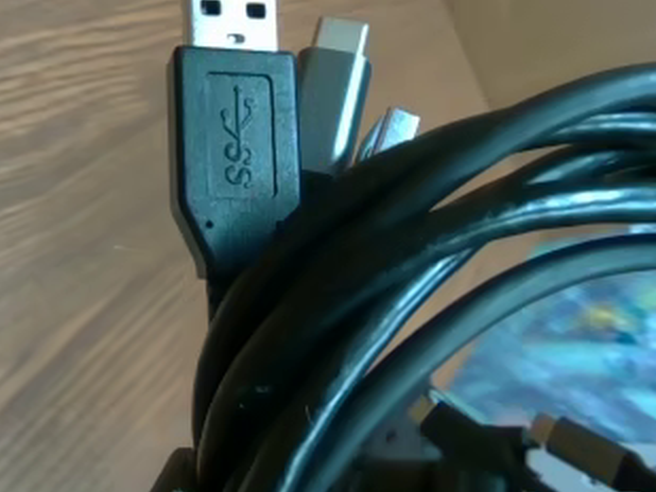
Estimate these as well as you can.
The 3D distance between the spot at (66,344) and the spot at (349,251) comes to thirty-four centimetres.
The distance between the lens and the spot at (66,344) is thirty-eight centimetres.
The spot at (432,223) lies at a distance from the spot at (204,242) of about three centimetres.
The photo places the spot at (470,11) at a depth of eighty-eight centimetres.
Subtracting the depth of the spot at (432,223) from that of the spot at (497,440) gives thirty-three centimetres.
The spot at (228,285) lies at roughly ten centimetres from the camera.
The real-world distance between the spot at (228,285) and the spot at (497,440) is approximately thirty-six centimetres.
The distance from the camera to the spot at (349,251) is nine centimetres.
